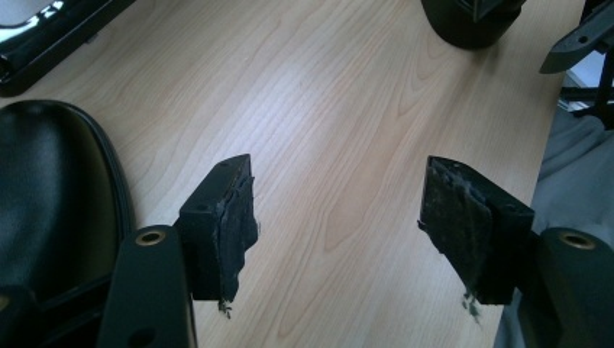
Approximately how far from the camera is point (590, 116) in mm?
294

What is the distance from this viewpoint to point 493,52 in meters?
0.307

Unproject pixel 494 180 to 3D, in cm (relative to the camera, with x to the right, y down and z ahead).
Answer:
(15.2, 0.5, 25.3)

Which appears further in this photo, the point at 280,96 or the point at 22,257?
the point at 280,96

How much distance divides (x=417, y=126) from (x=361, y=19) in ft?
0.380

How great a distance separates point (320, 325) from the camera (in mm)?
191

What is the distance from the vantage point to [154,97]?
0.732 feet

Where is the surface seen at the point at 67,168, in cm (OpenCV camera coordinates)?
(-12.1, -0.3, 15.7)

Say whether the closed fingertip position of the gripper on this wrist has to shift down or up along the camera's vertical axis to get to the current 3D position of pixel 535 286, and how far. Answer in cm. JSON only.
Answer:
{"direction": "down", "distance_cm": 2.2}

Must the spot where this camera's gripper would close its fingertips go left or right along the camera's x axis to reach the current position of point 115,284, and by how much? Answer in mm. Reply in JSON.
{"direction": "left", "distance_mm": 44}

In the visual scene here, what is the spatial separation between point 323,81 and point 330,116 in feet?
0.106

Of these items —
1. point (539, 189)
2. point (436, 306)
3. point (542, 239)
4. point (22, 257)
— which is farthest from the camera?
point (539, 189)

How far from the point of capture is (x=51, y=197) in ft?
0.488

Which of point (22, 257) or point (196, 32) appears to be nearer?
point (22, 257)

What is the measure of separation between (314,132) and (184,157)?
3.71 inches

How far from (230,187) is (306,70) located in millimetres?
197

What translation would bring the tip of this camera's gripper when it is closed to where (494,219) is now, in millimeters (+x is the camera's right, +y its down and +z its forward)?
(32, 8, -41)

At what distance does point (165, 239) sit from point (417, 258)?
0.623 ft

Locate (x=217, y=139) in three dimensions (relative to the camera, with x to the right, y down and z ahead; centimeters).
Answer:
(-6.3, -2.4, 22.1)

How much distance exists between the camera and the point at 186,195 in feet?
0.667

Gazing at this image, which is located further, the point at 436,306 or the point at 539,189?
the point at 539,189

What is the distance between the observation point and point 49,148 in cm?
15.6

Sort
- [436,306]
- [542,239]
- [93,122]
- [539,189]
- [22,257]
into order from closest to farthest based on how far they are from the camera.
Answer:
[542,239] < [22,257] < [93,122] < [436,306] < [539,189]

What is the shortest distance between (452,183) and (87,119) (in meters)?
0.192

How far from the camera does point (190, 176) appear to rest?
20.8 cm

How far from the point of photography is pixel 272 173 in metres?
0.220

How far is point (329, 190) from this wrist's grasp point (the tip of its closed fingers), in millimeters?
112
